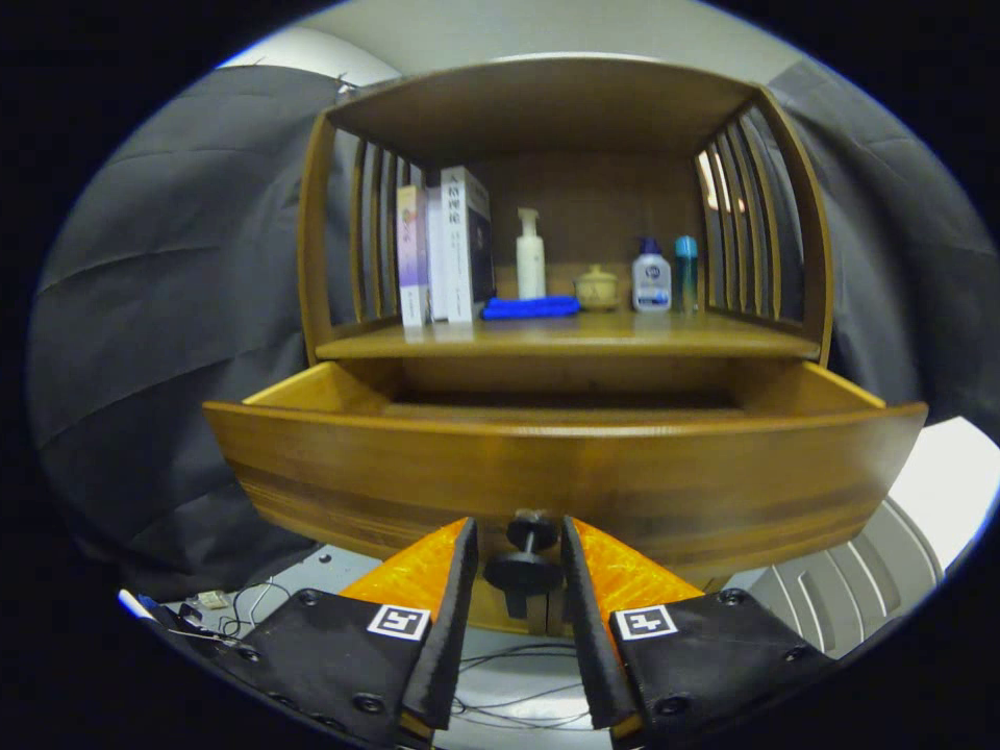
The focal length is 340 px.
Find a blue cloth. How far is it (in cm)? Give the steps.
Location: (531, 308)
Edges: (482, 310), (579, 305)
Span in pixels = √((579 − 482)² + (310 − 305)²) = 97 px
True span ≈ 13.2 cm
Depth = focal length × true span ÷ span in pixels = 340 × 13.2 ÷ 97 = 46.3 cm
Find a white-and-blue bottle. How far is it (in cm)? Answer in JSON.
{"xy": [650, 277], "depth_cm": 47.3}
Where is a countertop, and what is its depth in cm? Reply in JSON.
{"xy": [572, 336], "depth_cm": 29.4}
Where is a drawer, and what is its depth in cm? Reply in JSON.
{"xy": [572, 463], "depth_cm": 14.4}
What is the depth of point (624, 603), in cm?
7.4
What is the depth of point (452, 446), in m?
0.148
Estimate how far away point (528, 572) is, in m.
0.117
